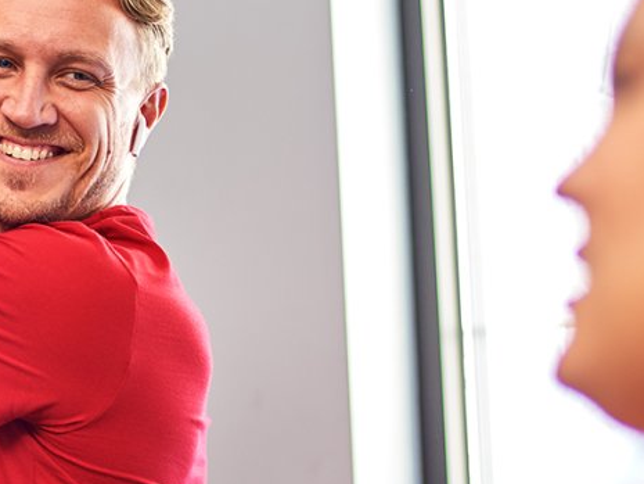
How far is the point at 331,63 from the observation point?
98.4 inches

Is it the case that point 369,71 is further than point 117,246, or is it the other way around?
point 369,71

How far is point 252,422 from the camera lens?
254 cm

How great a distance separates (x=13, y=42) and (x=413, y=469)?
1.31m

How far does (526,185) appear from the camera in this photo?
256 centimetres

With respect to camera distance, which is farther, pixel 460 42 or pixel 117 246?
pixel 460 42

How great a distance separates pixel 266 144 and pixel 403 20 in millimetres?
348

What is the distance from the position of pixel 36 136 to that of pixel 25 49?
89 millimetres

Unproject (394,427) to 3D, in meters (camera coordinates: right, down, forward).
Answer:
(0.12, 0.31, 2.55)

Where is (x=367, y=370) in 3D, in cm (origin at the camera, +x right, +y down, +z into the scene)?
(8, 21, 250)

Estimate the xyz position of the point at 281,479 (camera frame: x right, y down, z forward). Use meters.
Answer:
(-0.07, 0.40, 2.51)

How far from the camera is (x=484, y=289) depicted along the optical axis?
2623 millimetres

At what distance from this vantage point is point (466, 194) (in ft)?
8.69

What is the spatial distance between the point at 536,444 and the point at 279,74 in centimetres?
76

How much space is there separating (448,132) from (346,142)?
255 mm

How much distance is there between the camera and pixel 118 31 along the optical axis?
1583 mm

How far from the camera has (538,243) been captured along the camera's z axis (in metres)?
2.54

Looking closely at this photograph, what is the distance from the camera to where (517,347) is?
2.58 meters

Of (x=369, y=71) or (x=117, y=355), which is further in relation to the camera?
(x=369, y=71)

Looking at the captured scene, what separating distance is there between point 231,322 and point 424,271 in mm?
347

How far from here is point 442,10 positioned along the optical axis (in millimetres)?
2691
